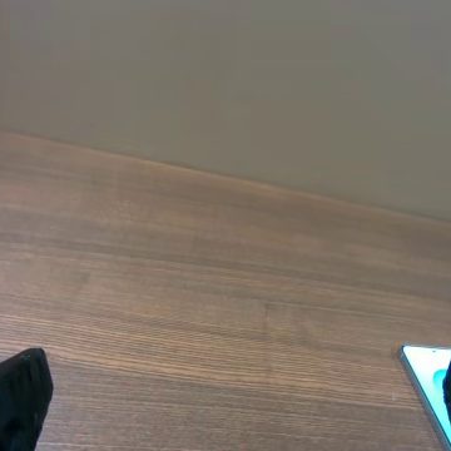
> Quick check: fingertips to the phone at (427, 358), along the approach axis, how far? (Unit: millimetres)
About 204mm along the axis.
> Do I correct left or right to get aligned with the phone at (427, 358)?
right
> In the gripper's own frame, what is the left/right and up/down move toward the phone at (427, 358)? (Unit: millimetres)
It's 159mm to the right and 195mm down.
